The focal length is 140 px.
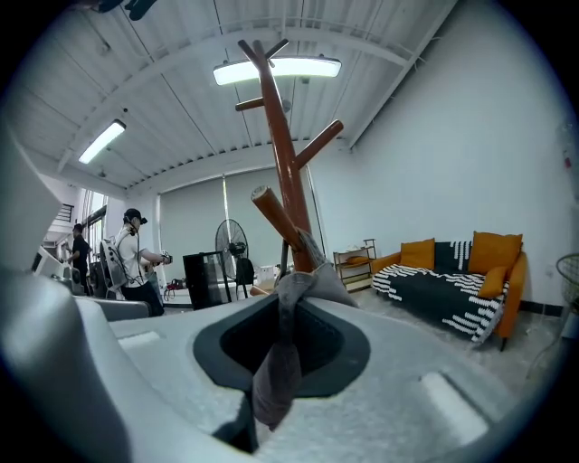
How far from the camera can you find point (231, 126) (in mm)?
1725

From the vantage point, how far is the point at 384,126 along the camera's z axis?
1.566m

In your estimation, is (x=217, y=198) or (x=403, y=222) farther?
(x=217, y=198)

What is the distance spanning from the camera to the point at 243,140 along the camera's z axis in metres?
2.126

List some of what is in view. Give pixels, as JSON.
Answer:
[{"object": "cloth", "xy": [312, 275]}]

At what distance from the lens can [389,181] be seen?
5.930ft

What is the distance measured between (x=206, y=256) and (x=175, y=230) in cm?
129.6

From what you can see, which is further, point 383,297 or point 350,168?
point 350,168

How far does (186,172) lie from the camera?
231.3 cm

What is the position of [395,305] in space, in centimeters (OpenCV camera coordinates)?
(128.5, 91.1, 127.2)

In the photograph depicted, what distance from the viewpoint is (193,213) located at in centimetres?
246.0

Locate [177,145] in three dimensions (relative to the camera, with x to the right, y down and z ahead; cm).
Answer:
(-188.9, -143.8, 172.4)

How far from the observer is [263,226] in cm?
251.3

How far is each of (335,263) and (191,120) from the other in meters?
3.161

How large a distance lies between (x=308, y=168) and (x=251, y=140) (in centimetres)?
118.6

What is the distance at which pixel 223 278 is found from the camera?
198.8 cm

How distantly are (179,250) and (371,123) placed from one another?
4385mm

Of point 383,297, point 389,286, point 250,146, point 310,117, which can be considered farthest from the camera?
point 250,146
